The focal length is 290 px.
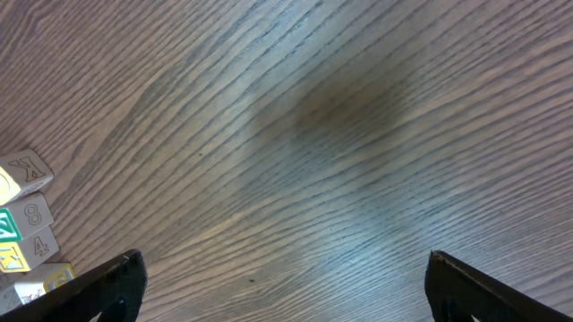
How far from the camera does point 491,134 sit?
196 mm

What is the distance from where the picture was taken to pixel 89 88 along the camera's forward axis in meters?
0.222

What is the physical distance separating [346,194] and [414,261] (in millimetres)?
81

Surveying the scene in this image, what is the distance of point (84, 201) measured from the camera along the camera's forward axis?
0.257 metres

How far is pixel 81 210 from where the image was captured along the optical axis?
260 millimetres

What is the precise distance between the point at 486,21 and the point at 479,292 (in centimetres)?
17.6

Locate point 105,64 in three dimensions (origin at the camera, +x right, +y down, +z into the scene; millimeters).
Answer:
(-133, -71, 215)

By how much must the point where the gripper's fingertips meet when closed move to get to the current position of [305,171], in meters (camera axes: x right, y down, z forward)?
(0.017, -0.026, 0.126)

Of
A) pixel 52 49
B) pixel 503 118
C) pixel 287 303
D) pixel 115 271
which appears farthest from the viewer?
pixel 287 303

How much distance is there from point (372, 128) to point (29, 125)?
0.907 ft

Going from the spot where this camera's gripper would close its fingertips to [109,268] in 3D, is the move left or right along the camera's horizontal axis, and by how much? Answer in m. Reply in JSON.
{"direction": "left", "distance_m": 0.046}

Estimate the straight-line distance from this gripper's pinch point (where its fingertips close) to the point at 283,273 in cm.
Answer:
17.1

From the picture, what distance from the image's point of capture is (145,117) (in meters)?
0.224

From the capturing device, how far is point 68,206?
10.26 inches

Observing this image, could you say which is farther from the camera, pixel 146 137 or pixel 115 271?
pixel 146 137

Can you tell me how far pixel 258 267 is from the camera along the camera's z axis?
10.04 inches

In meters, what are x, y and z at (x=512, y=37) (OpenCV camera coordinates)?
(0.141, -0.075, 0.177)

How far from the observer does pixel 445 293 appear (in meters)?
0.084

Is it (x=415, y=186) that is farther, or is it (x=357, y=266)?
(x=357, y=266)

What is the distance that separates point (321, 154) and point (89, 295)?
168 millimetres

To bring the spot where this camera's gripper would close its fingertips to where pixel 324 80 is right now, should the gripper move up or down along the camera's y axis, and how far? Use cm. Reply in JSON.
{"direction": "up", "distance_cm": 8.9}

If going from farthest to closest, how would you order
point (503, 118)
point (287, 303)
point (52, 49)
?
point (287, 303) → point (52, 49) → point (503, 118)

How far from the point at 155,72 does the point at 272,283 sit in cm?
20.0

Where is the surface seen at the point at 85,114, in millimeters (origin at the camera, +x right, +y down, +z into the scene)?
(-158, -36, 230)

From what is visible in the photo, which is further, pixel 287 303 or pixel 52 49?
pixel 287 303

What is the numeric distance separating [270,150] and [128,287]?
146 mm

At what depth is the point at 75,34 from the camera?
8.29 inches
